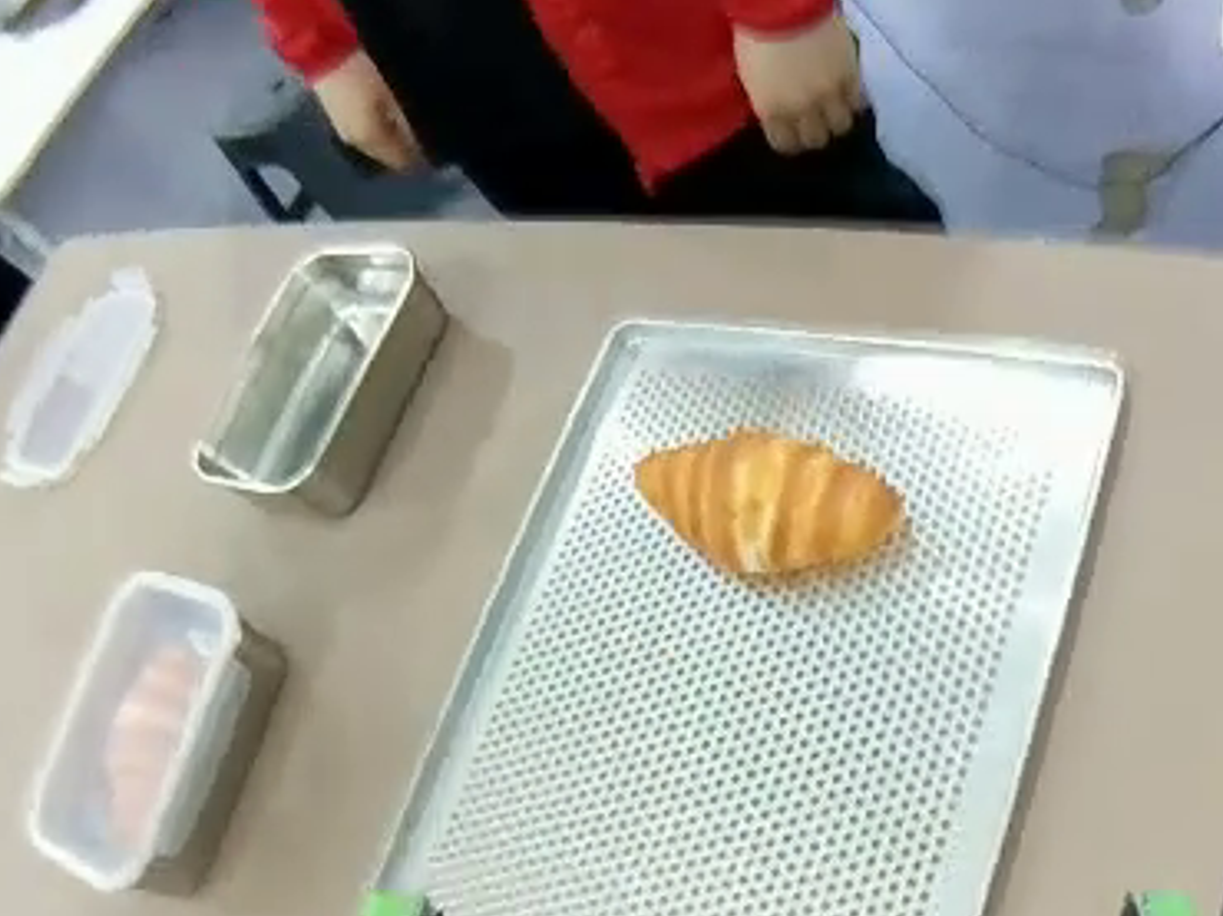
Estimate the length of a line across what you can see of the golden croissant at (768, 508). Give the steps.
Actual size ≈ 6.8 cm
Opposite edges: (768, 434), (768, 573)
Size in the image = 573 − 434 = 139 px
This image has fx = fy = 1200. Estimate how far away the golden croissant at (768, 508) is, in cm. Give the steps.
Distance = focal length × actual size / size in the image = 1200 × 6.8 / 139 = 58.7 cm
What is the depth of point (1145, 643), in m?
0.525
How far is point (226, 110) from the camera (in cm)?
207.3
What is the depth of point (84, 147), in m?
2.958
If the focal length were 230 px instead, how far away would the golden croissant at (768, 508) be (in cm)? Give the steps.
Distance = focal length × actual size / size in the image = 230 × 6.8 / 139 = 11.3 cm
